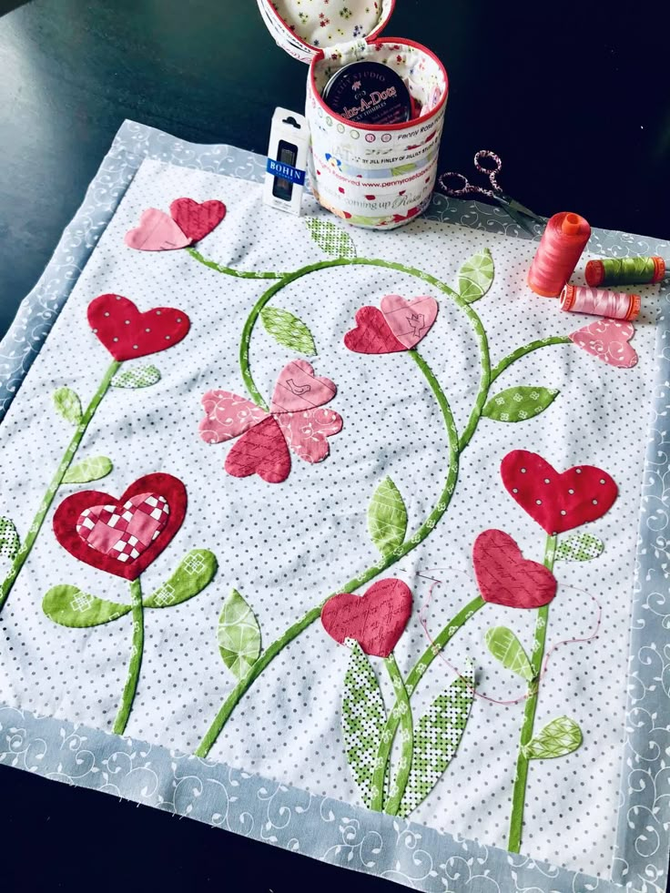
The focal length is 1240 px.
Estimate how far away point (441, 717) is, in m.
0.786
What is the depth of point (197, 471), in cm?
86.5
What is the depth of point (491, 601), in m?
0.824
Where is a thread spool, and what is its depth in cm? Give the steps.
Pixel: (558, 253)
Opposite edges: (539, 294), (576, 214)
Apparent span = √((576 - 539)² + (294 - 214)²) = 88 px
Physical span ≈ 6.5 cm
Distance = focal length × physical span / apparent span = 1240 × 6.5 / 88 = 91.6 cm
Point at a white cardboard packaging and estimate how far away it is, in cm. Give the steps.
Pixel: (286, 161)
Opposite edges: (283, 210), (289, 111)
Apparent span = √((289 - 283)² + (210 - 111)²) = 99 px
Physical span ≈ 7.7 cm
Distance = focal length × physical span / apparent span = 1240 × 7.7 / 99 = 96.4 cm
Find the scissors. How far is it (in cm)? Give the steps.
Pixel: (494, 192)
Opposite edges: (450, 170), (543, 224)
Apparent span = √((543 - 450)² + (224 - 170)²) = 108 px
Physical span ≈ 8.7 cm
Distance = focal length × physical span / apparent span = 1240 × 8.7 / 108 = 99.9 cm
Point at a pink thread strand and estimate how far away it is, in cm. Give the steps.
Pixel: (546, 656)
Opposite edges: (419, 622), (592, 640)
Apparent span = √((592 - 419)² + (640 - 622)²) = 174 px
Physical span ≈ 11.4 cm
Distance = focal length × physical span / apparent span = 1240 × 11.4 / 174 = 81.2 cm
